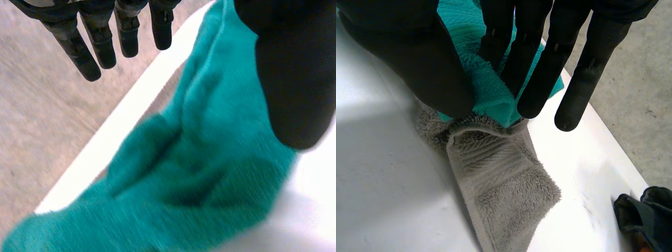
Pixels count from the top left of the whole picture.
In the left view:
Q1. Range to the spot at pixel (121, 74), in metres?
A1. 0.692 metres

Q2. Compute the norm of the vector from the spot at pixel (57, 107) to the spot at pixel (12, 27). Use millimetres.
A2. 213 millimetres

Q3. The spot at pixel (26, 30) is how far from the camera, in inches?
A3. 20.4 inches

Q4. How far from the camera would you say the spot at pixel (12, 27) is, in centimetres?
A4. 50.1 centimetres

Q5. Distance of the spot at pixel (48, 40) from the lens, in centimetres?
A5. 55.0 centimetres

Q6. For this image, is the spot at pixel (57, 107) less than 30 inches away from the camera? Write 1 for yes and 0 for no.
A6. 1

